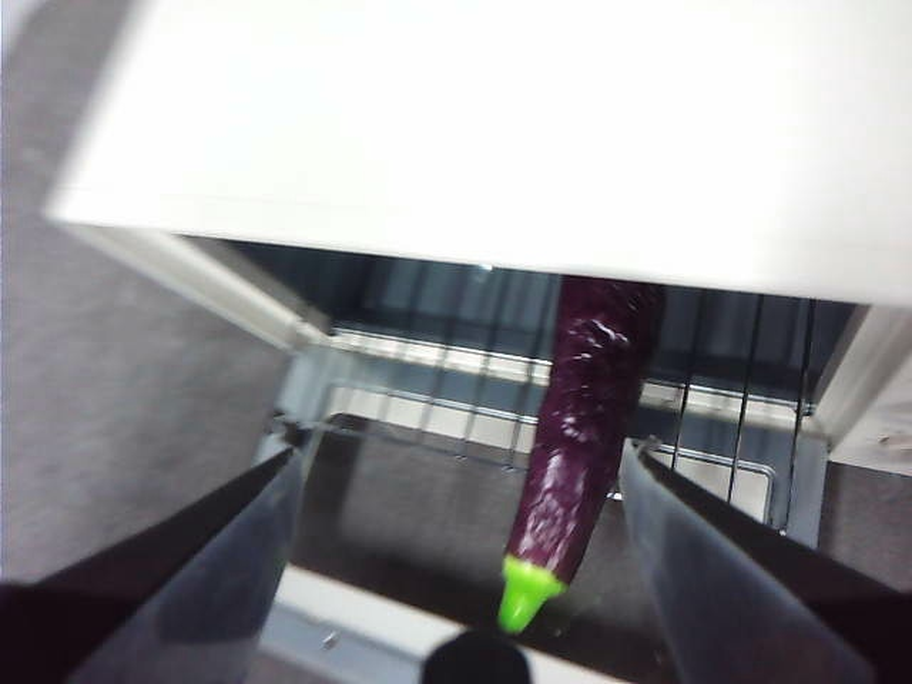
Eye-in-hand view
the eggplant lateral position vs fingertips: 5.6 centimetres to the right.
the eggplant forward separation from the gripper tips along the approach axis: 12.2 centimetres.
